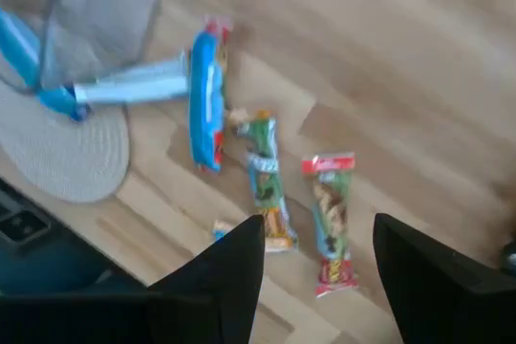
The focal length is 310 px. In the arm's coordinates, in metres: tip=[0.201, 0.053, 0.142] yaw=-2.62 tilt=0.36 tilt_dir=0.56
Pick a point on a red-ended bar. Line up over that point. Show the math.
Red-ended bar: pixel (330, 222)
Spot straight below the gripper: (369, 128)
Gap right in the image ~ -0.023 m
Gap up in the image ~ -0.078 m
Image right, in the arm's axes = (cos(yaw), sin(yaw)) = (cos(-2.62), sin(-2.62)) = (-0.867, -0.498)
Image up, in the arm's axes = (-sin(yaw), cos(yaw)) = (0.498, -0.867)
Move = gap right * image right + gap up * image up = -0.023 * (-0.867, -0.498) + (-0.078) * (0.498, -0.867) = (-0.019, 0.079) m
Goal = tip + move = (0.201, 0.053) + (-0.019, 0.079) = (0.182, 0.132) m
Distance to move = sqrt((-0.019)**2 + 0.079**2) = 0.081 m
Already lined up (within 0.02 m)? 0.081 >= 0.02, so no
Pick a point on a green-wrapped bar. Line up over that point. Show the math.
Green-wrapped bar: pixel (266, 191)
Spot straight below the gripper: (369, 128)
Gap right in the image ~ -0.082 m
Gap up in the image ~ -0.059 m
Image right, in the arm's axes = (cos(yaw), sin(yaw)) = (cos(-2.62), sin(-2.62)) = (-0.867, -0.498)
Image up, in the arm's axes = (-sin(yaw), cos(yaw)) = (0.498, -0.867)
Move = gap right * image right + gap up * image up = -0.082 * (-0.867, -0.498) + (-0.059) * (0.498, -0.867) = (0.042, 0.092) m
Goal = tip + move = (0.201, 0.053) + (0.042, 0.092) = (0.243, 0.145) m
Distance to move = sqrt(0.042**2 + 0.092**2) = 0.101 m
Already lined up (within 0.02 m)? 0.101 >= 0.02, so no
